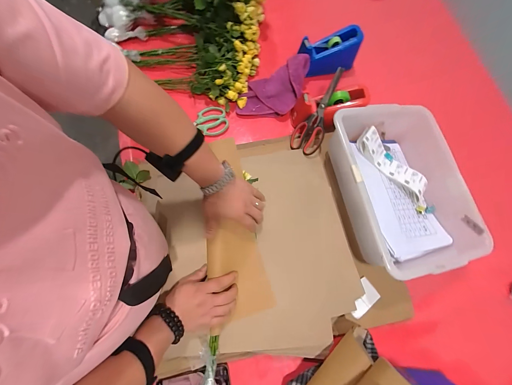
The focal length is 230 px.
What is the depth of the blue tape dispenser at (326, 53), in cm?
71.8
